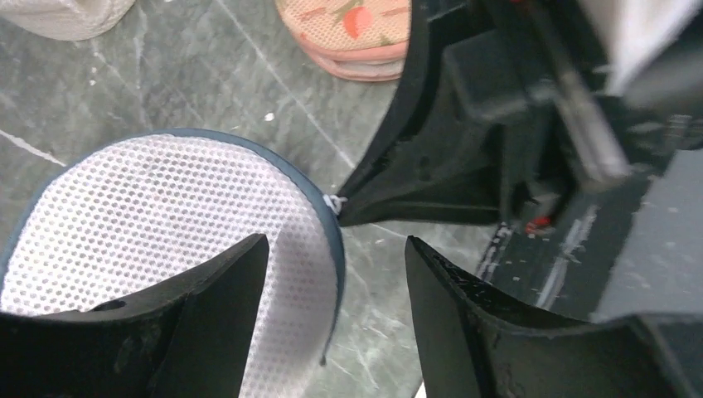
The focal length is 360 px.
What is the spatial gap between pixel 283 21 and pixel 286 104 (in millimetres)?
74

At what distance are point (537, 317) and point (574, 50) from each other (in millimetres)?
54

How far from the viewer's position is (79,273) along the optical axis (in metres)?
0.16

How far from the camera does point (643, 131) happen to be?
2.72 inches

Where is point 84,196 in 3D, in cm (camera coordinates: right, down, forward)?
(-12.5, -0.2, 16.7)

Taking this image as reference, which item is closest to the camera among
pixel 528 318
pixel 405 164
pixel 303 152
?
pixel 528 318

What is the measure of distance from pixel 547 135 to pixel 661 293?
14.14 inches

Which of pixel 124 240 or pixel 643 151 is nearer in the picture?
pixel 643 151

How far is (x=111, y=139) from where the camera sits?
0.946ft

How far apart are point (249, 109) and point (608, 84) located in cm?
27.5

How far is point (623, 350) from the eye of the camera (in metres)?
0.04

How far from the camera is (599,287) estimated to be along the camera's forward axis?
324 millimetres

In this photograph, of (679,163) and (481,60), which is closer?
(481,60)

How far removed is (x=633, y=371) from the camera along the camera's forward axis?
0.111 ft

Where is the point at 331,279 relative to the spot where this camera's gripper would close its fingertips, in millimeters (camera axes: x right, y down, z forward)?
(-2, 15, 0)

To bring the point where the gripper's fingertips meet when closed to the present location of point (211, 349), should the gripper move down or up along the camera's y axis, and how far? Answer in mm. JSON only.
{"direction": "down", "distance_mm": 20}

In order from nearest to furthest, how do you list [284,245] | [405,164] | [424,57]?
[424,57]
[405,164]
[284,245]

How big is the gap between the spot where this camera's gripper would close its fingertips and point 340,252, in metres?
0.01

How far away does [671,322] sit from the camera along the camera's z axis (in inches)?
1.33

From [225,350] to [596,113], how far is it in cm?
10.6

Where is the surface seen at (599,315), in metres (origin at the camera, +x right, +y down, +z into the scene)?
(0.227, 0.104, 0.323)

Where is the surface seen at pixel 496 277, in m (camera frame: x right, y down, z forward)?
(0.130, 0.068, 0.318)

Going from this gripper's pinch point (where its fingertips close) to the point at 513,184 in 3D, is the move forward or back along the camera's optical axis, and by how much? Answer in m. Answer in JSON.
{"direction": "back", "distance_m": 0.036}

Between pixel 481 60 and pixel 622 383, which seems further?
pixel 481 60

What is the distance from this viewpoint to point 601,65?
0.07 metres

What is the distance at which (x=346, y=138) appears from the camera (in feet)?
1.02

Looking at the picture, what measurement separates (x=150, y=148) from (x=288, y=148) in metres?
0.14
